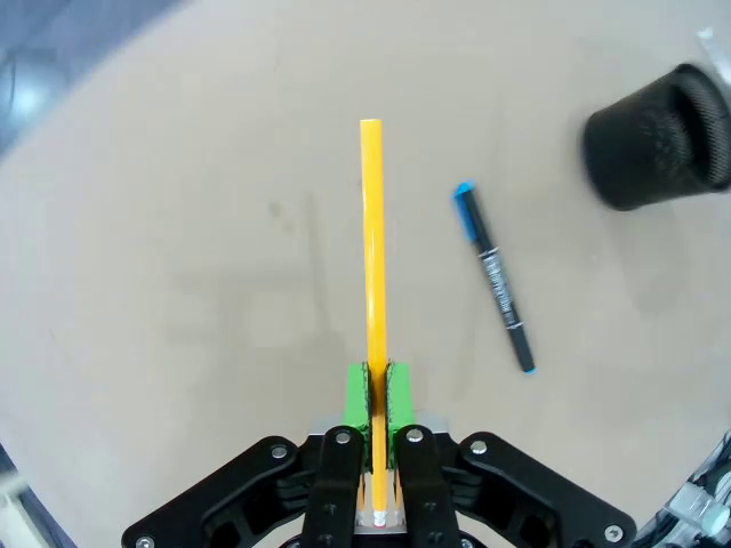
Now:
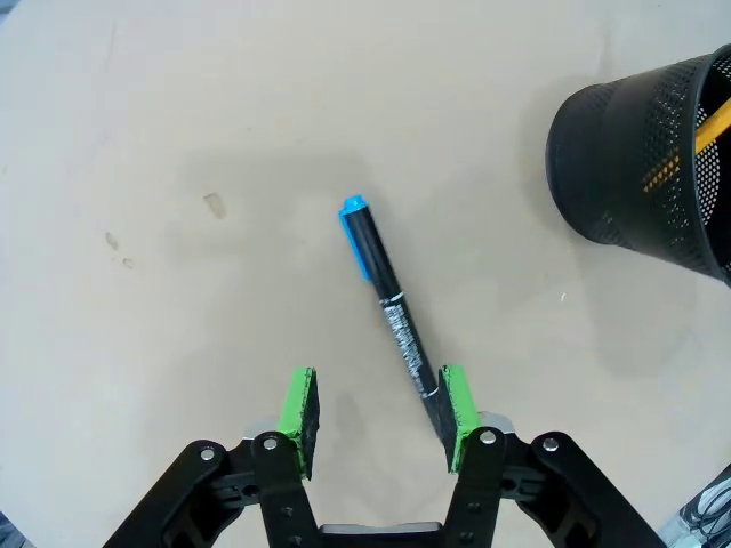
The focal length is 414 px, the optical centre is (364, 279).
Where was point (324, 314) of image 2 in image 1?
[441, 268]
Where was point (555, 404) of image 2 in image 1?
[598, 342]
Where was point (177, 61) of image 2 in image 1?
[334, 87]
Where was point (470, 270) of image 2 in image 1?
[534, 237]
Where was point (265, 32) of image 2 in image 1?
[397, 77]
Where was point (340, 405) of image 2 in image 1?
[451, 343]
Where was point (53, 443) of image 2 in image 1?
[159, 411]
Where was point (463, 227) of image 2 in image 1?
[527, 209]
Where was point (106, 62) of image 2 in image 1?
[273, 79]
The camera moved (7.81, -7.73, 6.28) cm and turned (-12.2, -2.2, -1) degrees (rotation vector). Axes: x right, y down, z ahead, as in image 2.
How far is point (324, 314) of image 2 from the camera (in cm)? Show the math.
In image 1: (441, 268)
Lens distortion: small
Corrected for the turn = (441, 268) rotated by (12.2, 2.2, 1) degrees = (461, 179)
Parallax in x = 461 − 324 = 137 px
Pixels from centre = 461 − 364 = 97 px
Depth = (focal length × move right − pixels from centre × move ahead) / parallax = (414 × 7.81 − 97 × 6.28) / 137 = (3233.34 − 609.16) / 137 = 2624.18 / 137 = 19.2 cm
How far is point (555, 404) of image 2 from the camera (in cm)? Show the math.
In image 1: (598, 342)
Lens distortion: too large to triangulate
Depth ≈ 20.5 cm
